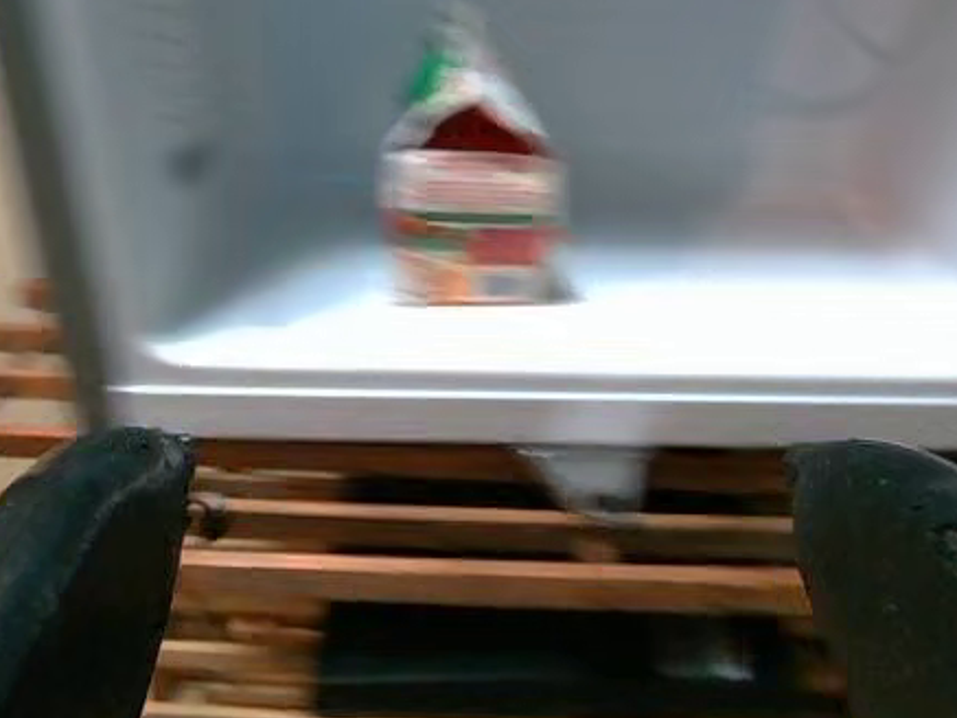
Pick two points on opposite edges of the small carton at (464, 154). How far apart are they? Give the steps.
Actual size ≈ 6.4 cm
Opposite edges: (382, 154), (550, 154)
Size in pixels = 550 − 382 = 168 px
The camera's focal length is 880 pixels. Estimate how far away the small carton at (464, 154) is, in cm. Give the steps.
Distance from the camera = focal length × actual size ÷ size in pixels = 880 × 6.4 ÷ 168 = 33.5 cm
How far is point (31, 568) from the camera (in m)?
0.065
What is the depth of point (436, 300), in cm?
36.9
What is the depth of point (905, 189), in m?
0.427
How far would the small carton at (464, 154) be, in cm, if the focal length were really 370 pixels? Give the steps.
Distance from the camera = focal length × actual size ÷ size in pixels = 370 × 6.4 ÷ 168 = 14.1 cm
